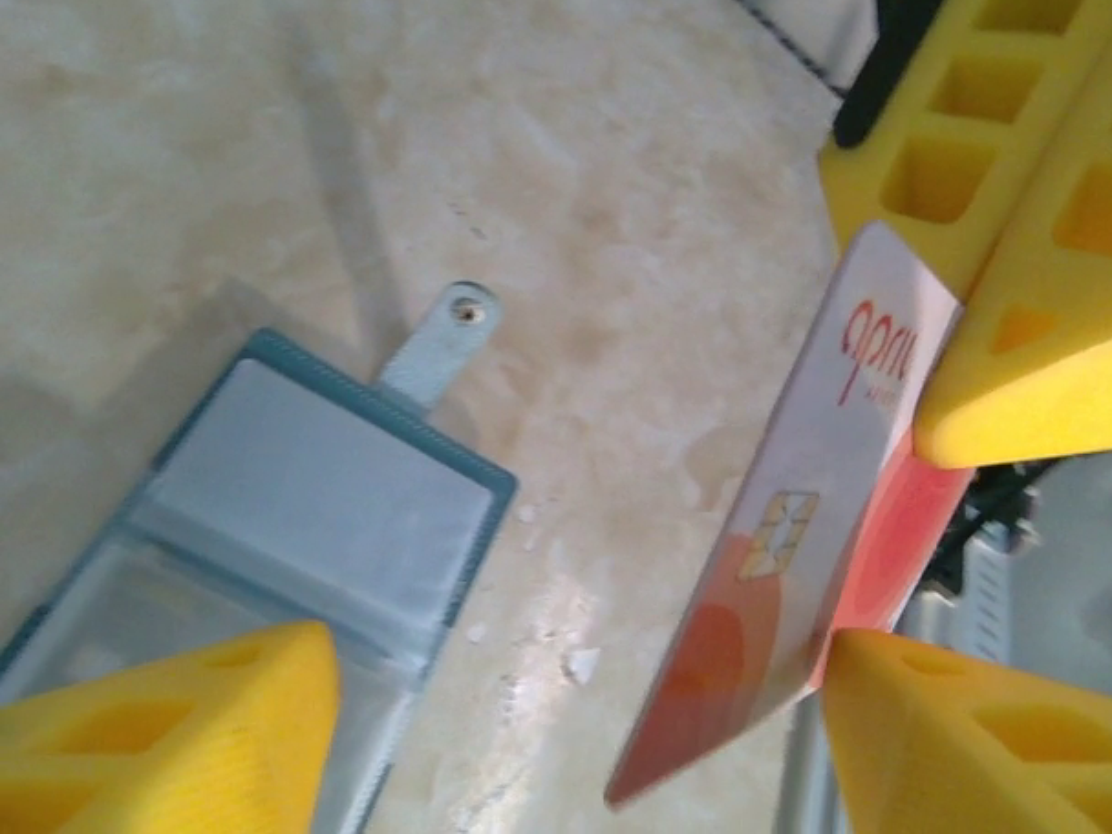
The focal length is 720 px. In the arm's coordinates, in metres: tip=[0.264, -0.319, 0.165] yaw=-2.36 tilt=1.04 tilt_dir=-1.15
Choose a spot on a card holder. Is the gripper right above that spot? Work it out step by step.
Card holder: pixel (277, 507)
Going straight down, the gripper lands at: (579, 663)
Offset right in the image ≈ -0.022 m
Offset up in the image ≈ 0.059 m
Image right, in the arm's axes = (cos(yaw), sin(yaw)) = (cos(-2.36), sin(-2.36)) = (-0.710, -0.704)
Image up, in the arm's axes = (-sin(yaw), cos(yaw)) = (0.704, -0.710)
Move = offset right · image right + offset up · image up = -0.022 · (-0.710, -0.704) + 0.059 · (0.704, -0.710) = (0.057, -0.026) m
Goal = tip + move = (0.264, -0.319) + (0.057, -0.026) = (0.321, -0.345) m
Distance to move = √(0.057² + (-0.026)²) = 0.063 m
Lined up (within 0.02 m)? 0.063 ≥ 0.02, so no
